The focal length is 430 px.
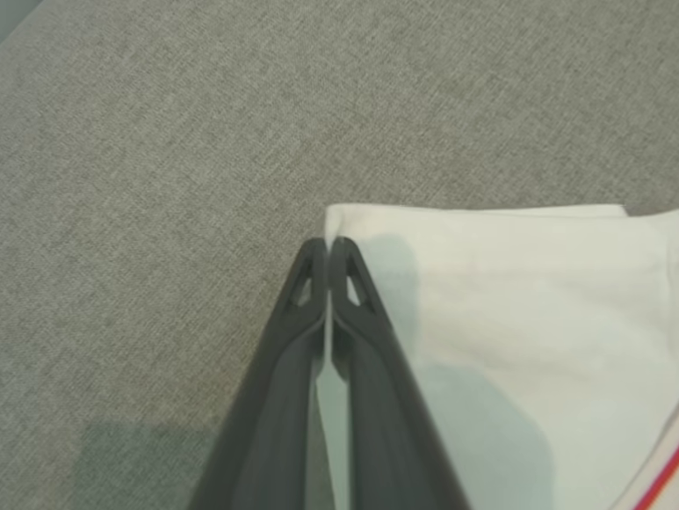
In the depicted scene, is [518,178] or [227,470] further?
[518,178]

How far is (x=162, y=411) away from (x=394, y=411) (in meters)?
0.108

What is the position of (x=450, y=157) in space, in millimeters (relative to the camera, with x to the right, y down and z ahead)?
(40, -35, 156)

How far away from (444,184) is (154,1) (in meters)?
0.145

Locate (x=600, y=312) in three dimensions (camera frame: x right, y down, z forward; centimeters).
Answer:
(8.5, 1.9, 14.6)

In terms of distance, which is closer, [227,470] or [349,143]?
[227,470]

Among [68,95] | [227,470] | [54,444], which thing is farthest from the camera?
[68,95]

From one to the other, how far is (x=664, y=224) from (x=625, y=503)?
9.0cm

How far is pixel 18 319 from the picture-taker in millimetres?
150

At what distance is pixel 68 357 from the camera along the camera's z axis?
148 millimetres

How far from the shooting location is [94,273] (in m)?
0.152

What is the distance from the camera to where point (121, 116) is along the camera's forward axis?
163mm

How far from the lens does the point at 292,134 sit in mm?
158

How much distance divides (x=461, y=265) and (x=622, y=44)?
10.8 centimetres

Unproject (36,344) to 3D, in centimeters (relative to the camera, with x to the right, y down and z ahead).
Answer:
(-10.9, 3.2, 14.9)

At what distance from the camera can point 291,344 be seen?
75 millimetres

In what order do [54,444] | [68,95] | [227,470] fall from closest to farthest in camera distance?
[227,470]
[54,444]
[68,95]

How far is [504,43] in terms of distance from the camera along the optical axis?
162 mm

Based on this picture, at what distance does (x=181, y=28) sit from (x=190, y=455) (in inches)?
6.41

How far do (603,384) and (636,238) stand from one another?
5.0 centimetres

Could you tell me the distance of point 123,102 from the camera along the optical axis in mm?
164

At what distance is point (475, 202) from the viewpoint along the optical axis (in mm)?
153
